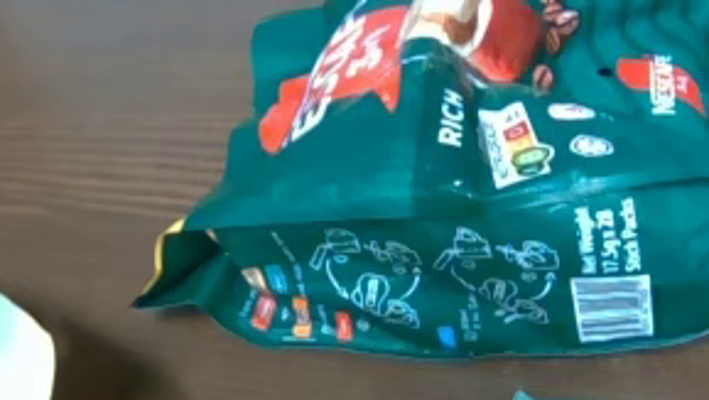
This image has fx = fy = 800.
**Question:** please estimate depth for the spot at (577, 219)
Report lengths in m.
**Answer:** I'd say 0.23 meters.

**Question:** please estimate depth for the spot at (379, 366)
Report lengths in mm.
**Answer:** Approximately 282 millimeters.

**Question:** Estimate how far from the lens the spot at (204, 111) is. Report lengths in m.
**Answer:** Maybe 0.42 meters.

